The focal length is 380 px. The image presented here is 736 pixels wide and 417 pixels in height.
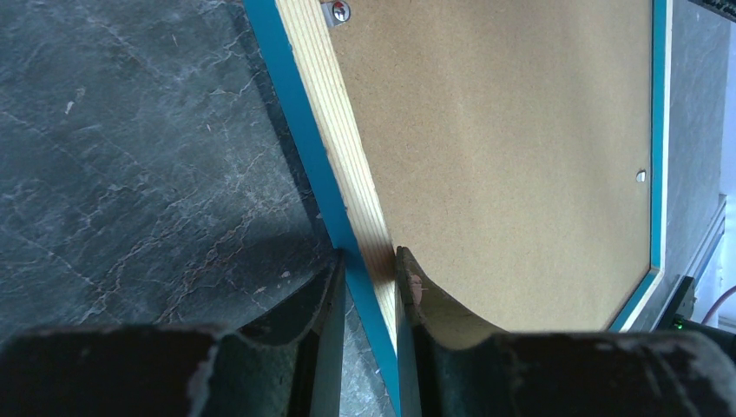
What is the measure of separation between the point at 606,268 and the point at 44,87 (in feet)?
1.20

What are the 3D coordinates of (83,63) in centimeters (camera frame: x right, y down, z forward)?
(-7.5, -3.8, 9.6)

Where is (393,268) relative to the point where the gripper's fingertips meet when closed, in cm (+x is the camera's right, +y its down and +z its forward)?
(1.0, 0.5, 0.1)

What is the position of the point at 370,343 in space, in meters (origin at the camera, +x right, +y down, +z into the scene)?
(-0.002, 0.060, 0.168)

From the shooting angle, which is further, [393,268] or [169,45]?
[393,268]

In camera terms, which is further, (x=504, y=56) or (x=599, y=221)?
(x=599, y=221)

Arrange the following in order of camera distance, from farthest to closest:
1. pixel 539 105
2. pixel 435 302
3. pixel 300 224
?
pixel 539 105
pixel 300 224
pixel 435 302

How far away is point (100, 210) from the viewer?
10.3 centimetres

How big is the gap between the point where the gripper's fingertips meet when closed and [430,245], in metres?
0.04

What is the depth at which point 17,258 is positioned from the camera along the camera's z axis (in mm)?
94

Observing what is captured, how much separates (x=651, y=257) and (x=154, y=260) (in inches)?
17.65

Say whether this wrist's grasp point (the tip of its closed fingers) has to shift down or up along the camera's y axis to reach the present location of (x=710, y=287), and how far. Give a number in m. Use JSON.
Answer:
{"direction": "down", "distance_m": 0.118}

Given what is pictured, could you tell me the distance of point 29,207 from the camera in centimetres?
9.4

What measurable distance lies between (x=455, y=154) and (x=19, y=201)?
0.16 m

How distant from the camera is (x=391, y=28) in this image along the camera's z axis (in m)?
0.15

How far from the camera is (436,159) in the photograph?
0.17 metres

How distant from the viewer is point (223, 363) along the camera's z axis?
0.03 m

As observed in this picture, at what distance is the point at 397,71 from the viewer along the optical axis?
0.501ft

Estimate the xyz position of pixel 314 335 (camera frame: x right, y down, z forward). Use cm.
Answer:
(-1.1, 2.3, 6.9)

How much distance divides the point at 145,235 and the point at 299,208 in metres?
0.05

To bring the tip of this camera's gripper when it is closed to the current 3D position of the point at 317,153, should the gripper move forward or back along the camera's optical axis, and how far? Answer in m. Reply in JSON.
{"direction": "back", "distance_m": 0.022}

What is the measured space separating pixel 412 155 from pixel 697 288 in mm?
655

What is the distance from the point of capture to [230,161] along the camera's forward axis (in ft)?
0.40

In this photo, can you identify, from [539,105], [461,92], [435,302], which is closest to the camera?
[435,302]

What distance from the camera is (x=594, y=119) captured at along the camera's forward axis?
10.56 inches

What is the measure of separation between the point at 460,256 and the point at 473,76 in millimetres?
89

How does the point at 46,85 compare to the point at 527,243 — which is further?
the point at 527,243
